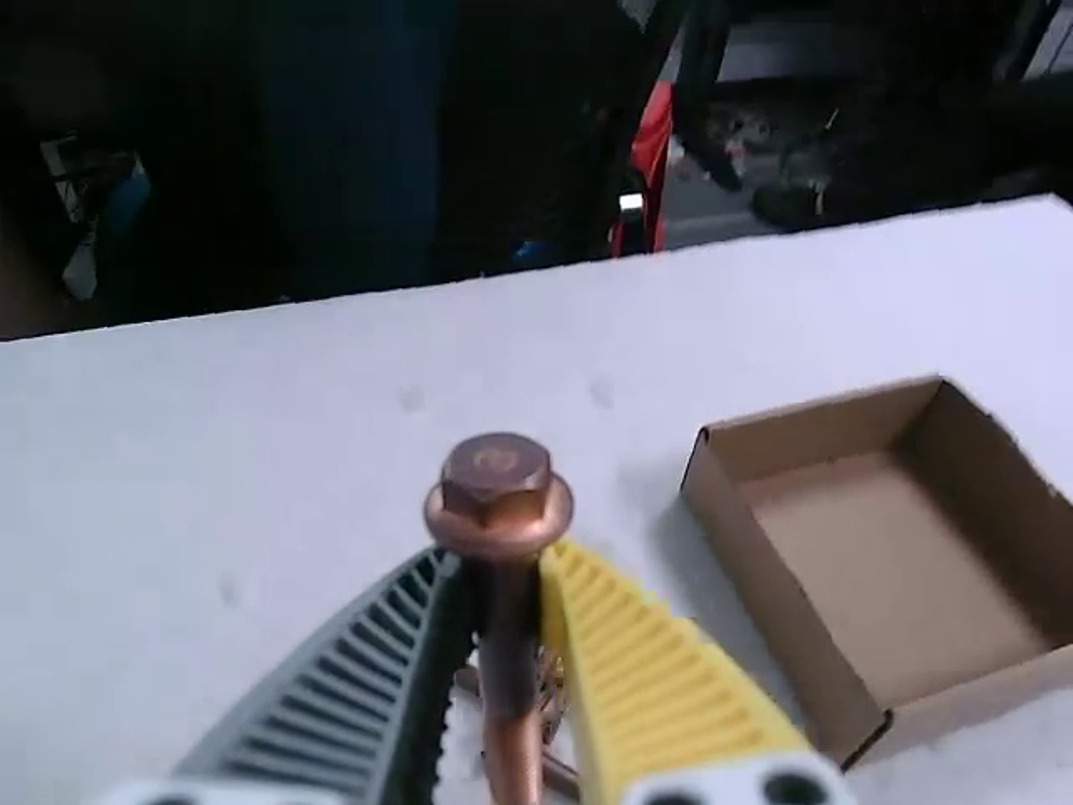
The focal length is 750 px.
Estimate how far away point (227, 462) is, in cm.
39.7
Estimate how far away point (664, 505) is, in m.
0.398
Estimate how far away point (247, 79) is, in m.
0.485
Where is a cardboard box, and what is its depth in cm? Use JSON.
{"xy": [892, 544], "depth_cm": 39.0}
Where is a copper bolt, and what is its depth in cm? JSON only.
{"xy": [497, 507], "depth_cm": 10.4}
